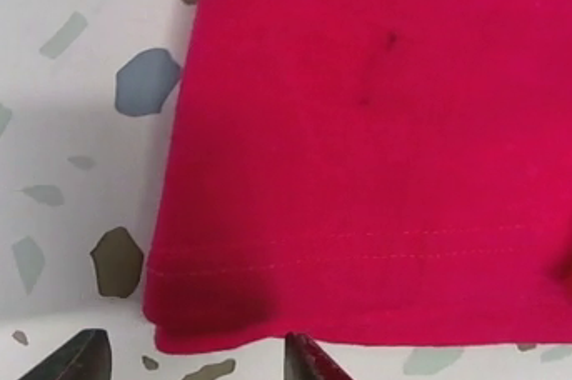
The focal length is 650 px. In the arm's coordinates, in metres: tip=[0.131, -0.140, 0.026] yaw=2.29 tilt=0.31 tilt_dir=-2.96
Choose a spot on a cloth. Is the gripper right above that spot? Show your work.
Cloth: pixel (466, 107)
Going straight down, the gripper lands at: (187, 307)
Gap right in the picture ≈ 0.062 m
Gap up in the picture ≈ 0.048 m
Picture right, in the arm's axes = (cos(yaw), sin(yaw)) = (cos(2.29), sin(2.29)) = (-0.659, 0.752)
Picture up, in the arm's axes = (-sin(yaw), cos(yaw)) = (-0.752, -0.659)
Move = gap right * picture right + gap up * picture up = 0.062 * (-0.659, 0.752) + 0.048 * (-0.752, -0.659) = (-0.077, 0.015) m
New position = tip + move = (0.131, -0.140) + (-0.077, 0.015) = (0.054, -0.125) m
Distance to move = sqrt((-0.077)^2 + 0.015^2) = 0.078 m
Lined up (within 0.02 m)? 0.078 >= 0.02, so no
